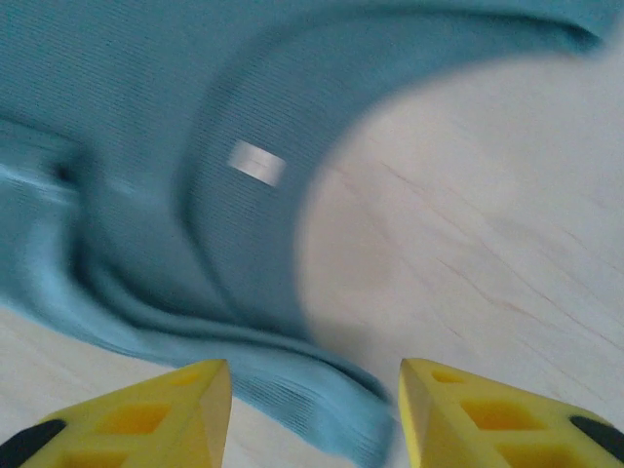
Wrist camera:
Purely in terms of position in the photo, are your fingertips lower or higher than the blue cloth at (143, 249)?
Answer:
Lower.
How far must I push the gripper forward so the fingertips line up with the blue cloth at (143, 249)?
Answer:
8.0 cm.
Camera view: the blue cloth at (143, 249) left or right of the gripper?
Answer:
Left.
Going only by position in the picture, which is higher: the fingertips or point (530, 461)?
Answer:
The fingertips.
